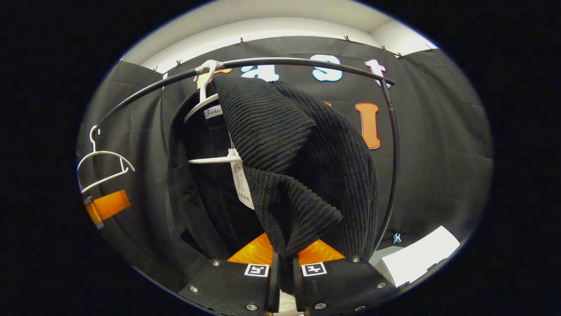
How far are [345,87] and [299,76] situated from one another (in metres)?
0.271

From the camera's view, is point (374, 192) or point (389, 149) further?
point (389, 149)

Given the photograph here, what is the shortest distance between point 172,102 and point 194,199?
3.272ft

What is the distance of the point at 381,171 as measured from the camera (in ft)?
2.389

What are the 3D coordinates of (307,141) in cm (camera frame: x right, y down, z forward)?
(1.9, -1.7, 9.9)

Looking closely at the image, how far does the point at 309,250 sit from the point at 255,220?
15.5cm

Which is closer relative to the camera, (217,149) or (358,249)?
(358,249)

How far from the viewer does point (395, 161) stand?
0.263 meters

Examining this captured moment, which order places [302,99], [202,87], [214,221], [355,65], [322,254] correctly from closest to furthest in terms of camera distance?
[322,254] < [302,99] < [202,87] < [214,221] < [355,65]

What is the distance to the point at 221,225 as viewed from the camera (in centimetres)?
23.6

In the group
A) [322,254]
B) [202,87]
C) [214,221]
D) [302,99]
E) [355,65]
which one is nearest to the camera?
[322,254]

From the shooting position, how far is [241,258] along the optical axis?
0.241 ft

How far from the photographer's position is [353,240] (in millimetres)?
88

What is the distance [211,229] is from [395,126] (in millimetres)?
495

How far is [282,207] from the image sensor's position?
3.71 inches

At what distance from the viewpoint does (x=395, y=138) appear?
0.251 m

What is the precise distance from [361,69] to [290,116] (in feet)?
3.102

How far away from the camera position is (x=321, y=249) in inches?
3.23

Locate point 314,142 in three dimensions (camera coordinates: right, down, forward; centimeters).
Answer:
(2.4, -1.6, 10.0)

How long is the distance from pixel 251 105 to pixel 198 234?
0.308 metres

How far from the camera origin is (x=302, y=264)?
6.7cm

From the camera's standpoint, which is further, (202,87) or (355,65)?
(355,65)

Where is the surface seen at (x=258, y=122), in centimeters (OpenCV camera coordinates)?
(-1.6, -3.0, 9.0)
